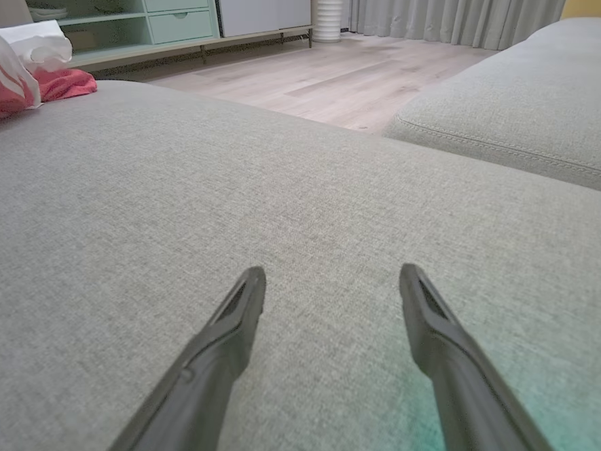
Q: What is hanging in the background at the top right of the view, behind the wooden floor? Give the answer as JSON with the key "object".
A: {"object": "curtain"}
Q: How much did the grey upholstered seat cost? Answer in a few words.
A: Can't tell from the photo.
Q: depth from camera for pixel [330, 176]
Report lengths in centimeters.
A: 20.4 centimetres
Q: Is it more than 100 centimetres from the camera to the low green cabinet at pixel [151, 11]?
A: yes
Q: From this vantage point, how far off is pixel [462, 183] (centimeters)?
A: 20.0 centimetres
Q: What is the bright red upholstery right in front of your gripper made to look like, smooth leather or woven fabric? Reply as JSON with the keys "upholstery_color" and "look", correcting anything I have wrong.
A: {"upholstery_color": "grey, not bright red", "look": "woven fabric"}
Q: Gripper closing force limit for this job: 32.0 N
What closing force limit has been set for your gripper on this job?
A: The gripper closing force limit is 32.0 N.
